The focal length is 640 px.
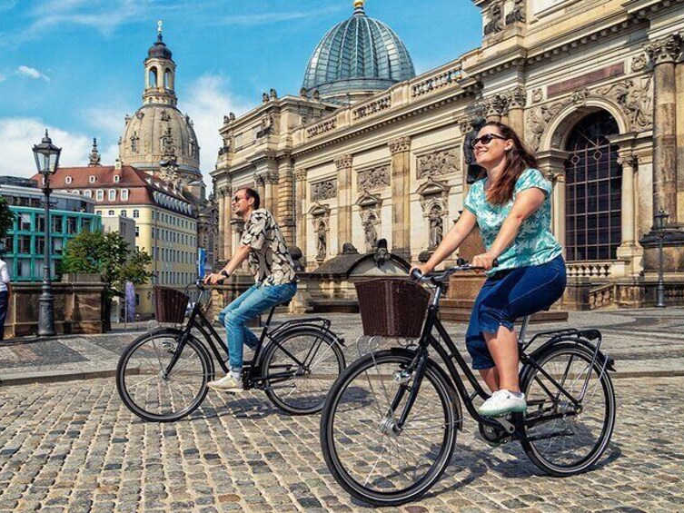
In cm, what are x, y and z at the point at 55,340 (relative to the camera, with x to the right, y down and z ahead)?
(-506, 149, 1116)

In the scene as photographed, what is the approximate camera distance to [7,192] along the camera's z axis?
7176cm

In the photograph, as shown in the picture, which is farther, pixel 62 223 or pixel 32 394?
pixel 62 223

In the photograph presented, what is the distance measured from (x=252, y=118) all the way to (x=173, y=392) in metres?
49.4

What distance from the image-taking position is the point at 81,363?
8.16 metres

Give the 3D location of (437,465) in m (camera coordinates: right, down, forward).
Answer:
(0.50, 1.10, 3.38)

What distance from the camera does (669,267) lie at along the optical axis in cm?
2212

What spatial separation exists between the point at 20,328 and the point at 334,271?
561 inches

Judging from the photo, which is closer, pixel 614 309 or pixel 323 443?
pixel 323 443

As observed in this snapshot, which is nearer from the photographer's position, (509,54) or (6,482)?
(6,482)

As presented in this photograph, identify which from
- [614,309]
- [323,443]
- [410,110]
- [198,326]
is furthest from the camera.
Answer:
[410,110]

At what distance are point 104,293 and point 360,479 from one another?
37.2 ft

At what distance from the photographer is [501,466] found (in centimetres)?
392

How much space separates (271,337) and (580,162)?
25.5 m

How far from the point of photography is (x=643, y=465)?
392cm

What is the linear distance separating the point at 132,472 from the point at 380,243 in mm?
21836

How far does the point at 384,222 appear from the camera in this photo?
40.2 m

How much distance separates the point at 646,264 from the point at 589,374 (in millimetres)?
21336

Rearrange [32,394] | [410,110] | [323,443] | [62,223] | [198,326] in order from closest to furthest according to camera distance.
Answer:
[323,443] → [198,326] → [32,394] → [410,110] → [62,223]

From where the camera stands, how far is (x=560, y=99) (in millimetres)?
27412

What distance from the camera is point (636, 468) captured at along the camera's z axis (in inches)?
151

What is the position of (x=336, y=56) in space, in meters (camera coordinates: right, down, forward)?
(-0.50, -18.25, 58.19)

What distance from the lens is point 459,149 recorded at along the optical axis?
34889mm
